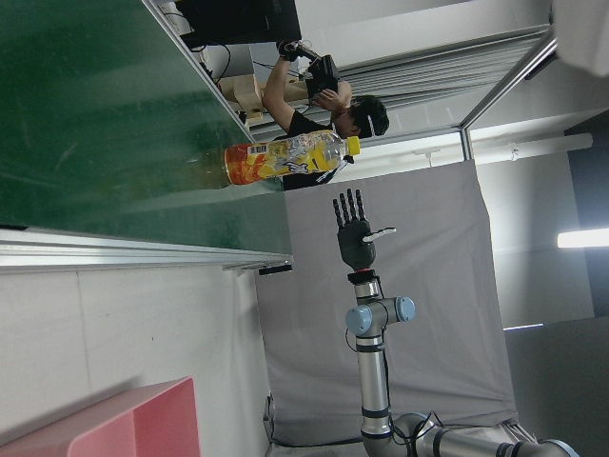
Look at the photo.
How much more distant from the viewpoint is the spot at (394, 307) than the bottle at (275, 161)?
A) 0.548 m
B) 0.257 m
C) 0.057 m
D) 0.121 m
A

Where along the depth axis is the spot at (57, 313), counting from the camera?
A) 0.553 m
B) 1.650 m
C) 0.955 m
A

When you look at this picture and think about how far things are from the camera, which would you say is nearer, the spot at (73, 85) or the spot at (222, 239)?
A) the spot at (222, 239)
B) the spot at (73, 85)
B

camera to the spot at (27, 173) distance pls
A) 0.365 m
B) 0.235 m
B

